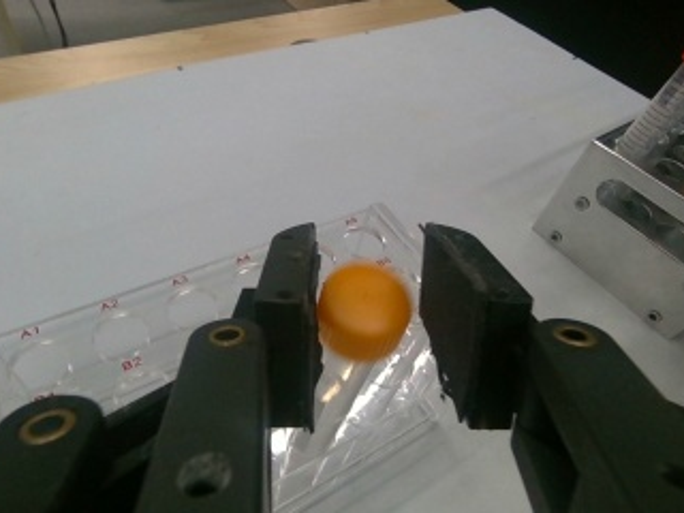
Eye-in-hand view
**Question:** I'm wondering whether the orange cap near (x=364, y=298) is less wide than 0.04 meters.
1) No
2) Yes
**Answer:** 2

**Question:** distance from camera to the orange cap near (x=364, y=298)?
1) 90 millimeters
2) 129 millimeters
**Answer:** 1

